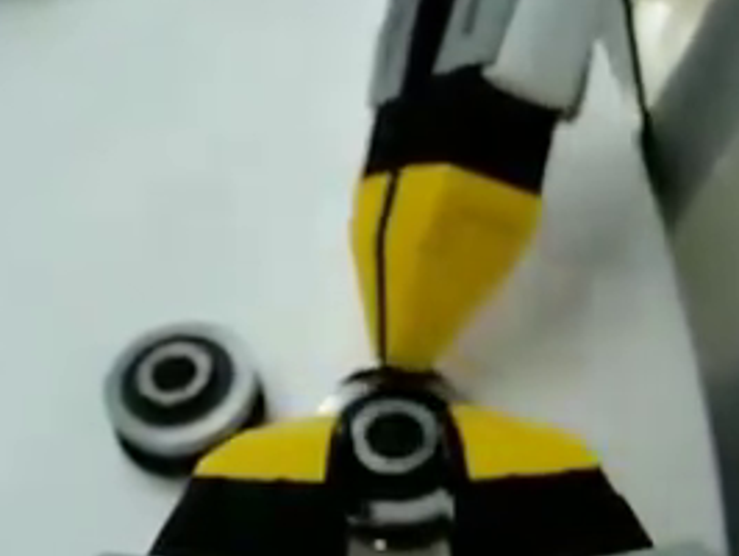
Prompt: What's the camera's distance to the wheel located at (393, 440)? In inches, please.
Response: 5.2 in

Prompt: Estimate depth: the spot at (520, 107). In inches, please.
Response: 4.7 in

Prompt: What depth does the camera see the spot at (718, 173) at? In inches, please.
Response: 8.6 in

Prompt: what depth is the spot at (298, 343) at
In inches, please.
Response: 7.1 in

